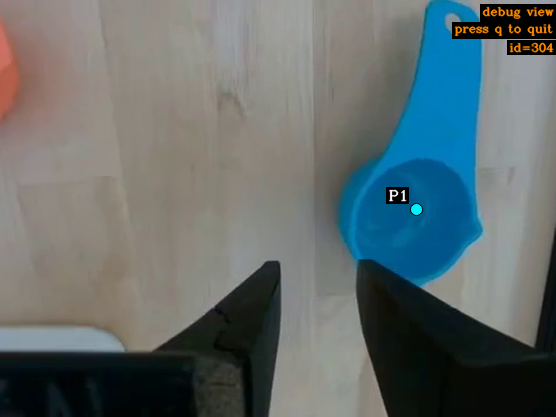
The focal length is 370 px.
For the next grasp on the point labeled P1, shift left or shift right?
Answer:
right
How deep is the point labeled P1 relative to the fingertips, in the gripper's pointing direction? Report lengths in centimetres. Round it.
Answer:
approximately 8 centimetres
